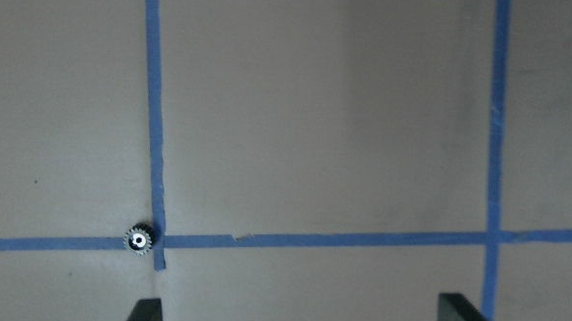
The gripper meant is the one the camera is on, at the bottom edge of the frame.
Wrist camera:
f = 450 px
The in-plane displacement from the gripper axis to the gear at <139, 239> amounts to 0.105 m to the left and 0.034 m down.
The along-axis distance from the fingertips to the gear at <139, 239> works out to 0.175 m.
